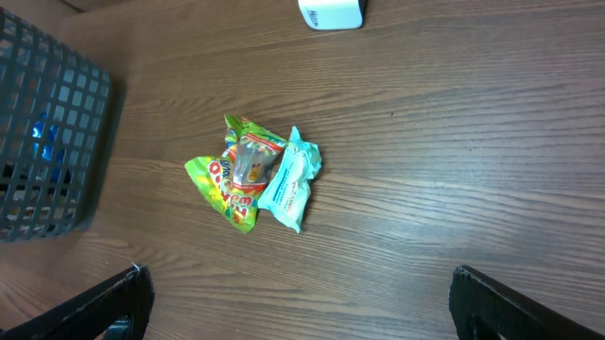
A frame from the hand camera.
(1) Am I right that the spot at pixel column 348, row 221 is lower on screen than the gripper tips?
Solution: no
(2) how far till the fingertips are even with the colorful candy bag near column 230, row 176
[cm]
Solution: 34.1
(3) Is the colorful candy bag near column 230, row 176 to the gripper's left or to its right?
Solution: left
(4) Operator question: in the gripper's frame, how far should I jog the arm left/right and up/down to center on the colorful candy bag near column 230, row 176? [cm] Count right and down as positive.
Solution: -10.7, 13.0
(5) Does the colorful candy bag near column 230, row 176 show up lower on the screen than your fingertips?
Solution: no
